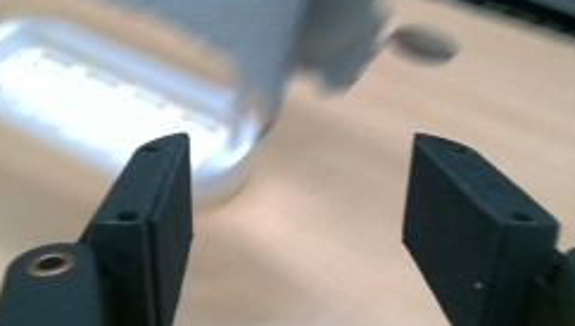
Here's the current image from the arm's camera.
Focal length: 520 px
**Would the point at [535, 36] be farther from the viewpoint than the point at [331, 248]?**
yes

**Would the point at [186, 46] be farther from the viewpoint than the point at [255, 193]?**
yes

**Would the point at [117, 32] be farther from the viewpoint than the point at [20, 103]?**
yes

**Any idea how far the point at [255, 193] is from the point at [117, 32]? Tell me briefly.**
Estimated: 6.6 inches.

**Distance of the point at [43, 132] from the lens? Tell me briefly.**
Roughly 9.6 inches from the viewpoint.

